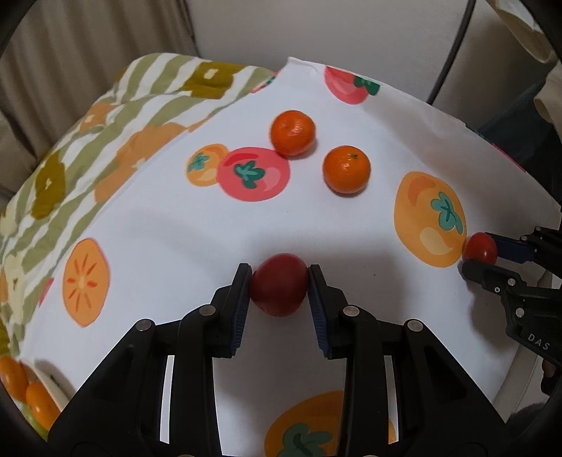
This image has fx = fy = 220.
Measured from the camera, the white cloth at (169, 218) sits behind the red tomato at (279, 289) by 5.9 cm.
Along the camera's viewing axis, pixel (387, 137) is 19.2 cm out.
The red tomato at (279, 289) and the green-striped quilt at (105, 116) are 91.3 cm apart.
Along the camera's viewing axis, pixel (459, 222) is 14.5 cm out.
